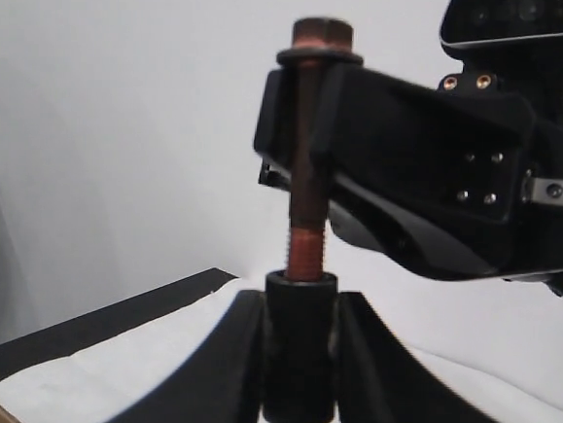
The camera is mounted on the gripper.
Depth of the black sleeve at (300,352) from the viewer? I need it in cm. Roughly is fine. 10
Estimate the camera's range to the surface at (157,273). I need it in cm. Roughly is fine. 100
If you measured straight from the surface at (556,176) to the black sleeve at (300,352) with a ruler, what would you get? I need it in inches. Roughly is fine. 4
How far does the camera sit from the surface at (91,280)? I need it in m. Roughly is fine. 1.10
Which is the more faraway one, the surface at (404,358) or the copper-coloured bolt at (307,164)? copper-coloured bolt at (307,164)
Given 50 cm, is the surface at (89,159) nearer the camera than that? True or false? false
